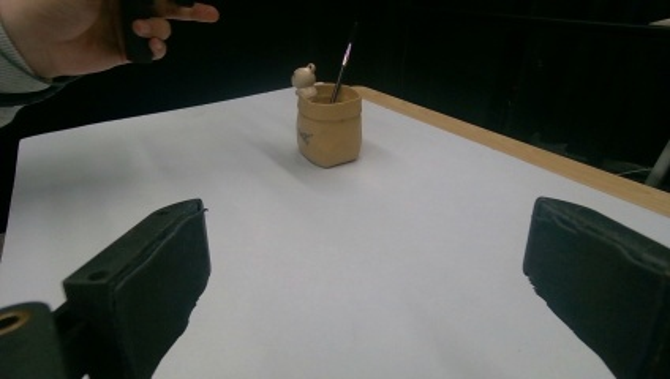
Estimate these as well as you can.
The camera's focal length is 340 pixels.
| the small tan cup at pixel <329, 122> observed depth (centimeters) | 37.0 |
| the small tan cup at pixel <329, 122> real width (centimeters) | 7.2 |
